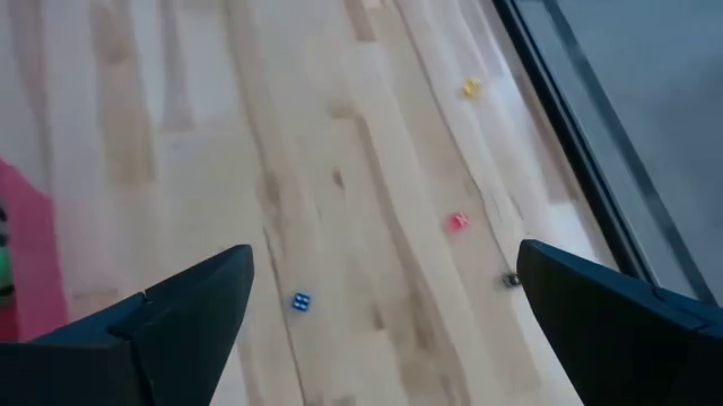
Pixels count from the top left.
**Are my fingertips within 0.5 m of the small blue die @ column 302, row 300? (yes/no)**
yes

